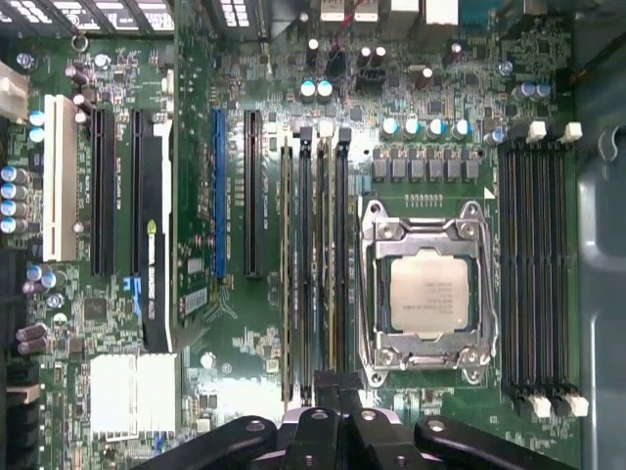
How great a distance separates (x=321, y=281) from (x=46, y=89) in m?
0.18

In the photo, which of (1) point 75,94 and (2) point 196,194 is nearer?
(2) point 196,194

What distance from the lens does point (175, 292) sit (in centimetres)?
14.3

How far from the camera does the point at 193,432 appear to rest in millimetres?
211

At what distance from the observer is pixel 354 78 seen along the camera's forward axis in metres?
0.22

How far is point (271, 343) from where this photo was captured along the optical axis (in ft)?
0.70

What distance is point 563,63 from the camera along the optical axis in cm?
22.5

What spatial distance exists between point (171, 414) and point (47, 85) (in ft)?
0.63

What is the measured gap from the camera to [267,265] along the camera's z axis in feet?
0.70

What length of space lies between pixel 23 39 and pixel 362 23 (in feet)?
0.61

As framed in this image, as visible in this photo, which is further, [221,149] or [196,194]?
[221,149]

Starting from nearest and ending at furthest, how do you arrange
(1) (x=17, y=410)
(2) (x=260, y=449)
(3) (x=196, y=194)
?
(2) (x=260, y=449) → (3) (x=196, y=194) → (1) (x=17, y=410)

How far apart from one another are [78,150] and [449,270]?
21.4cm

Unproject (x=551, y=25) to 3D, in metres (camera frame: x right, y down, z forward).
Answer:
(0.141, -0.126, 0.225)

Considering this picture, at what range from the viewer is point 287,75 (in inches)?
8.59

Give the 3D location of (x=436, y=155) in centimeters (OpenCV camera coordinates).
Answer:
(7.1, -4.9, 22.0)

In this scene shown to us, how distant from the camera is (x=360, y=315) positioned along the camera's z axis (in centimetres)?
21.4
